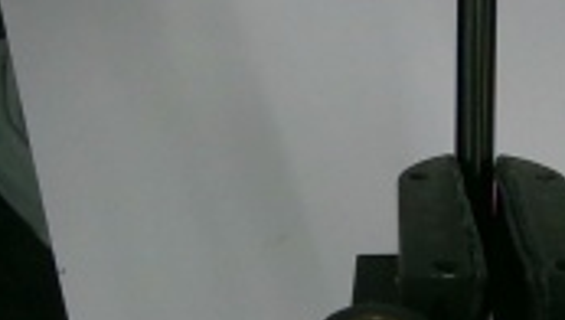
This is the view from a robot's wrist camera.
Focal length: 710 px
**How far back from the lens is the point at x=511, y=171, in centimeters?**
Approx. 9.5 cm.

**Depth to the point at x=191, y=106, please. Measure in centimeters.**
Approx. 24.0 cm.

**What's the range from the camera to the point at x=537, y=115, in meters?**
Approx. 0.204 m.

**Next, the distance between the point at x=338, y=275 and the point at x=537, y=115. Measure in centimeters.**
Approx. 7.6 cm.

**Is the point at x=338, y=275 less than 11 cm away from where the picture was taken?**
No.

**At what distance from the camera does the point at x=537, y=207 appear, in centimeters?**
Approx. 8.5 cm.

